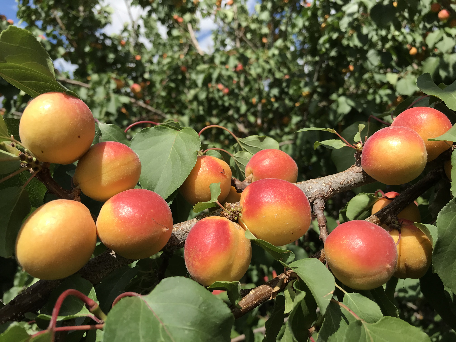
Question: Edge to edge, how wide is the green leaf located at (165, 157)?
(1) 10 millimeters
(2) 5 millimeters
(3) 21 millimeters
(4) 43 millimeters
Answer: 4

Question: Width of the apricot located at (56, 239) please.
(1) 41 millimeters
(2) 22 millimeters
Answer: 1

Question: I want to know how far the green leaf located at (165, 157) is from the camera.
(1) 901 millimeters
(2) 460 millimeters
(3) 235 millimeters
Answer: 3

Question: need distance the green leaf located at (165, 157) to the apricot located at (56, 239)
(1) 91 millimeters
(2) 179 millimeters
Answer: 1

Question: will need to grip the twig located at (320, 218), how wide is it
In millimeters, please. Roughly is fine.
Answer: 6 millimeters.

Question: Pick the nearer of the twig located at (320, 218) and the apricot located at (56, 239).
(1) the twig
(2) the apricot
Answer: 2

